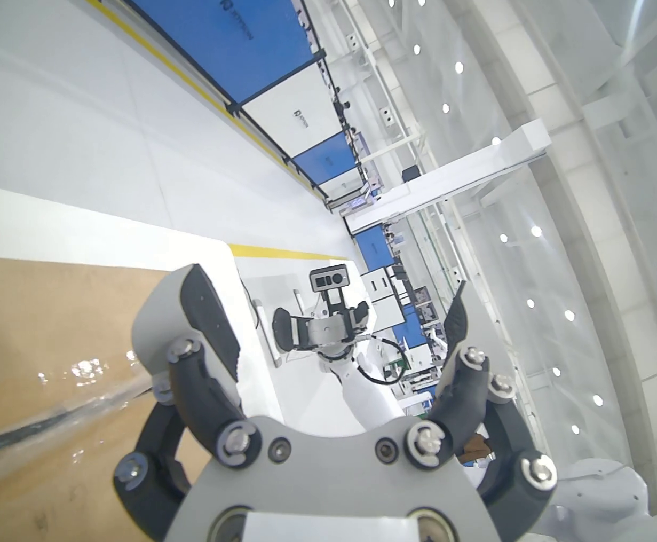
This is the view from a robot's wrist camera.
For the spot at (264, 411) versus the spot at (458, 110), the deeper object is the spot at (458, 110).
Along the camera's viewing axis, the spot at (595, 369) is 505 cm out.
Measured from the camera, the spot at (530, 60) is 423 cm away.
